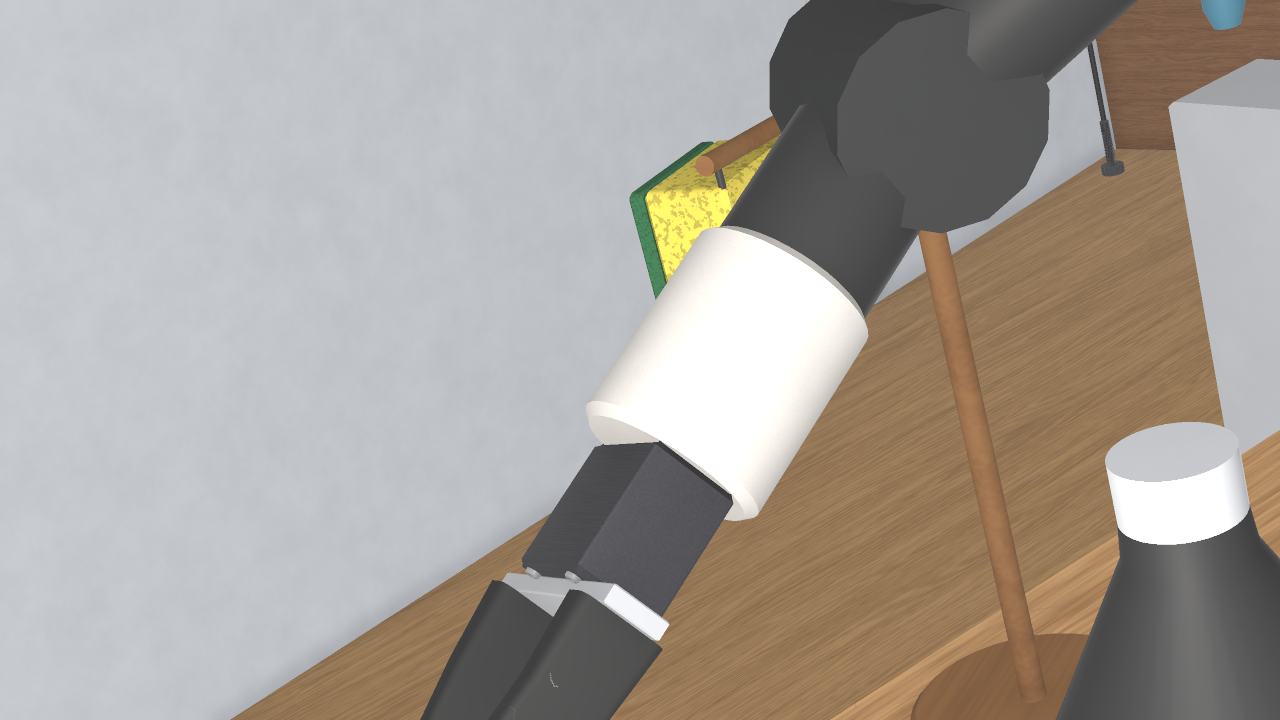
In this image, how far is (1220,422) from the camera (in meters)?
3.307

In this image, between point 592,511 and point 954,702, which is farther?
point 954,702

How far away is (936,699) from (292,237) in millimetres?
2343

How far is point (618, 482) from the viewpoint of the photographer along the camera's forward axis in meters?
0.620

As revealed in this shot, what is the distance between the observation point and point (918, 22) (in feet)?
2.083

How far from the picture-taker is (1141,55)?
4.477 m

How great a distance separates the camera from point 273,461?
3.242 m

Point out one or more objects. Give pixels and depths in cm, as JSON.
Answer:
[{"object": "bolt", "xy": [1111, 164], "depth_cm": 93.2}]

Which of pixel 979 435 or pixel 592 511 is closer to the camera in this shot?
pixel 592 511

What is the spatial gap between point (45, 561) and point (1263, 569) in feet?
8.814

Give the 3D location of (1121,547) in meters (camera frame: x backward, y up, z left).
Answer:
(-0.508, -0.043, -0.111)

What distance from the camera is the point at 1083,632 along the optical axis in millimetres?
1051

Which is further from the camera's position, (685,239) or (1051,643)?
(1051,643)

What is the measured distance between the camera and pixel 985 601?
2.985 metres

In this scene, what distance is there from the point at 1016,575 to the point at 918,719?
85 mm

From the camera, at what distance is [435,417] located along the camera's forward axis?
11.293ft

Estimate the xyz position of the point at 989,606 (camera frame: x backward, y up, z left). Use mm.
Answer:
(-2969, -333, -471)

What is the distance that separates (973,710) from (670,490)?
0.412m
